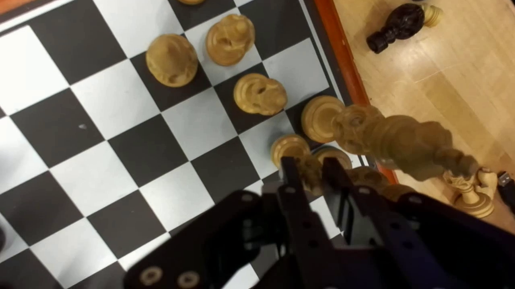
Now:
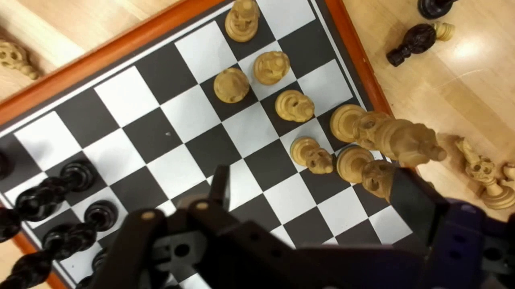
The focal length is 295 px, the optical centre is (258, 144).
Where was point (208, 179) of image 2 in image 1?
[142, 188]
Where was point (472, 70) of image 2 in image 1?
[455, 64]
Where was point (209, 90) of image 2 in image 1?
[143, 67]
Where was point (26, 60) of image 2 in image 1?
out of view
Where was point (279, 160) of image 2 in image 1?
[237, 165]
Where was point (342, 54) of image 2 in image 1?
[318, 32]
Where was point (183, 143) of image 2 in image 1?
[105, 140]
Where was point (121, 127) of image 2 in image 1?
[8, 115]
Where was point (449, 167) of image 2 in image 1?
hidden
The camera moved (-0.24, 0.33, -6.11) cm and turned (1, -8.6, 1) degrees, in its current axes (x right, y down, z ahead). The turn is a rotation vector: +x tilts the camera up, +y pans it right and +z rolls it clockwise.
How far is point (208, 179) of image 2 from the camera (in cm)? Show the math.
Match in image 1: (142, 188)
Lens distortion: small
Without the rotation = (142, 188) rotated by (-1, 8.6, -1) degrees = (191, 193)
Disparity in x = 191 − 208 = -17 px
Pixels from centre = 191 − 258 = -67 px
Depth = (focal length × move right − pixels from centre × move ahead) / disparity = (295 × (-0.24) − (-67) × (-6.11)) / (-17) = (-70.8 − 409.37) / (-17) = -480.17 / (-17) = 28.2 cm
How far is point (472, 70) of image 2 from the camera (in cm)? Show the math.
Match in image 1: (455, 64)
Lens distortion: small
Without the rotation = (455, 64) rotated by (-1, 8.6, -1) degrees = (524, 56)
Disparity in x = 524 − 472 = 52 px
Pixels from centre = 524 − 258 = 266 px
Depth = (focal length × move right − pixels from centre × move ahead) / disparity = (295 × (-0.24) − 266 × (-6.11)) / 52 = (-70.8 − (-1625.26)) / 52 = 1554.46 / 52 = 29.9 cm
